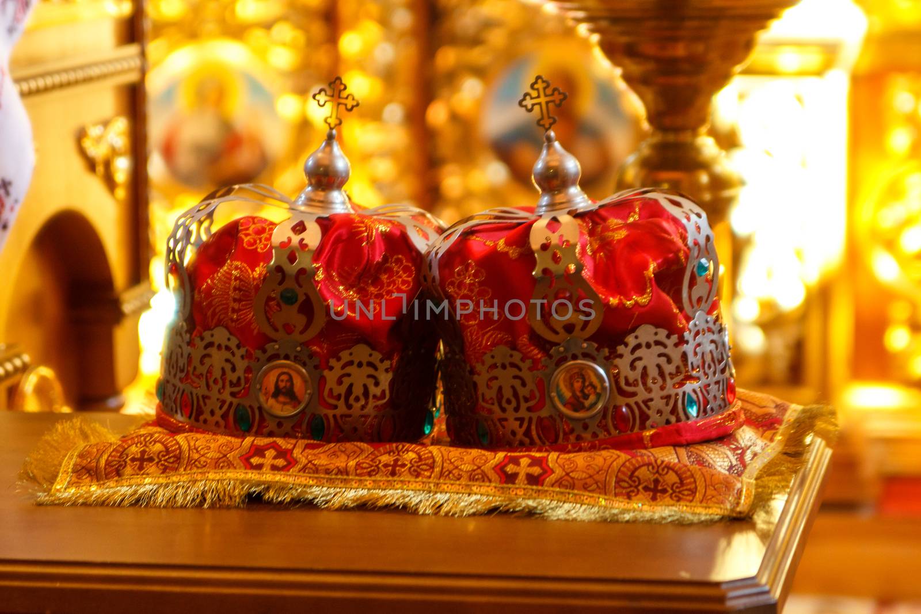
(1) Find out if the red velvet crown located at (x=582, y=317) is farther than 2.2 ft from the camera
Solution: yes
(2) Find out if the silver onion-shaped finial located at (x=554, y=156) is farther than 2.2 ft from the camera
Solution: yes
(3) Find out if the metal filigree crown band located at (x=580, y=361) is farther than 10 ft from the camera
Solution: no
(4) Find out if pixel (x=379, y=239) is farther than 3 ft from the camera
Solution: yes
